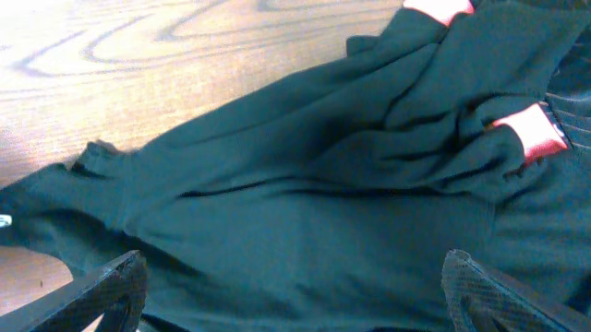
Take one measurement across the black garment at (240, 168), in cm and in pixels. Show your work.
Real span: about 51.1 cm
Edge pixels: (39, 170), (552, 165)
Span in pixels = sqrt((552 - 39)^2 + (170 - 165)^2) = 513 px
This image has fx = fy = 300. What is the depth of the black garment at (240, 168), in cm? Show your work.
Depth = focal length * real span / span in pixels = 300 * 51.1 / 513 = 29.9 cm
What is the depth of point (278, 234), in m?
0.28
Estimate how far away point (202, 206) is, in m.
0.30
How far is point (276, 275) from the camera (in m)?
0.28
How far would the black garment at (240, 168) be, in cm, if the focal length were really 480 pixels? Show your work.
Depth = focal length * real span / span in pixels = 480 * 51.1 / 513 = 47.8 cm
